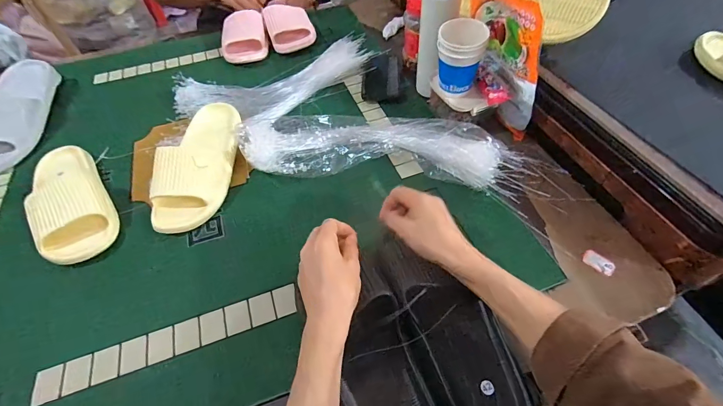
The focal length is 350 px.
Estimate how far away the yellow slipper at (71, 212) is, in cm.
54.9
